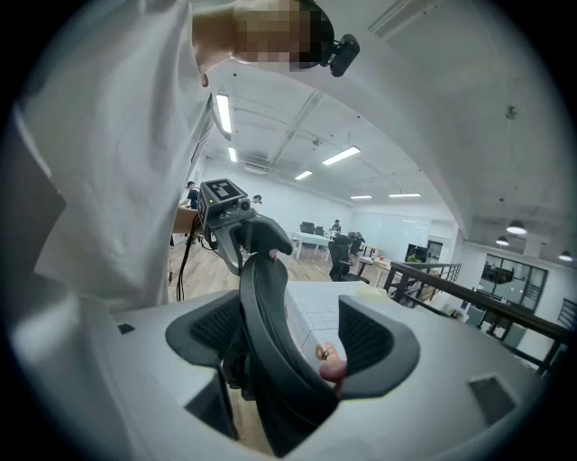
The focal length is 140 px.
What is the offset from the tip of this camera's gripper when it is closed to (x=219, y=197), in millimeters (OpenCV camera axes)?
(-123, -112, 130)

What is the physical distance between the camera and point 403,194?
11.604 ft

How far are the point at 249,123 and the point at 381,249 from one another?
19.707ft

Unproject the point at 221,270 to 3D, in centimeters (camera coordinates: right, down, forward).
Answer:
(-112.9, 69.5, 209.9)

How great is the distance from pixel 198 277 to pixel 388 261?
3161 mm

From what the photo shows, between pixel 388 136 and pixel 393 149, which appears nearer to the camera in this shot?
pixel 388 136

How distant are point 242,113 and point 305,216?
13.412 ft

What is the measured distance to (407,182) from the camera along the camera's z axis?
3.88 meters

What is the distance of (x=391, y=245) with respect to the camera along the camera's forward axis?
435.8 cm

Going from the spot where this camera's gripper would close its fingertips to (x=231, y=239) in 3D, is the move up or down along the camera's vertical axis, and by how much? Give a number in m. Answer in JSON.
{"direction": "up", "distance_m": 0.037}

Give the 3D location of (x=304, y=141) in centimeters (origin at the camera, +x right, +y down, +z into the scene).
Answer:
(43.6, -245.5, 342.8)

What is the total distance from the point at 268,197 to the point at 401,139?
470.5 cm

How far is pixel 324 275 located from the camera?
9.713 ft

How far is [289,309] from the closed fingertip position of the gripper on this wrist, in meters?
0.69

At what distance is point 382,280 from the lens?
9.658 ft

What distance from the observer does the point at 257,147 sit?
4002mm

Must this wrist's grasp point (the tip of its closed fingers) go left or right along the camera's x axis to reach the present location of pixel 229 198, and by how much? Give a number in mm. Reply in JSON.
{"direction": "left", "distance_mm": 107}

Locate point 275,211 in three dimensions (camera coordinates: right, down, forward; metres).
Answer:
(-0.523, -0.712, 5.305)

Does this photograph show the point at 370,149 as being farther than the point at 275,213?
No

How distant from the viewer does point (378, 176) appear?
4309 mm

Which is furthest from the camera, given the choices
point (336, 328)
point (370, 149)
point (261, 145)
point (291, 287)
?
point (261, 145)

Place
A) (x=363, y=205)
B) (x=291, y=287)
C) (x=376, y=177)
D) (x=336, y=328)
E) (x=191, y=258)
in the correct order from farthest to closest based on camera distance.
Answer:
(x=363, y=205), (x=376, y=177), (x=191, y=258), (x=291, y=287), (x=336, y=328)

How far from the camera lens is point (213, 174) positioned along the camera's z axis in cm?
473.0

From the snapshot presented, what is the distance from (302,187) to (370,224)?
323.0 centimetres

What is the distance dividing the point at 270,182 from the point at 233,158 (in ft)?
5.60

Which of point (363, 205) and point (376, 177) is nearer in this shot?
point (376, 177)

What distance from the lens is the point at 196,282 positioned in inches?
61.90
